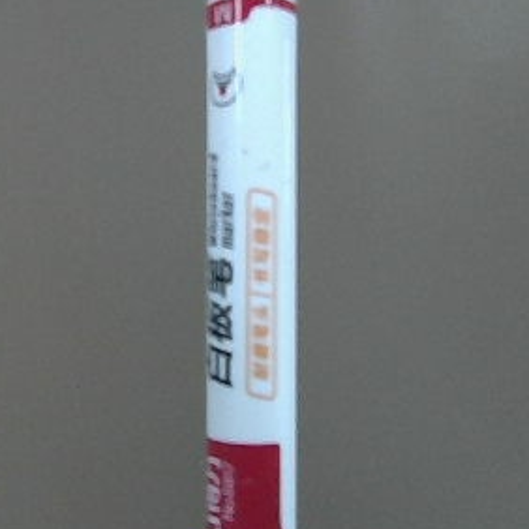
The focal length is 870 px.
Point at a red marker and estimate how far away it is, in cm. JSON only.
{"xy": [252, 2], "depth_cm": 13.2}
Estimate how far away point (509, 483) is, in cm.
38.9
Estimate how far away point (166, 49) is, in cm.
37.7
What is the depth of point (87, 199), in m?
0.372
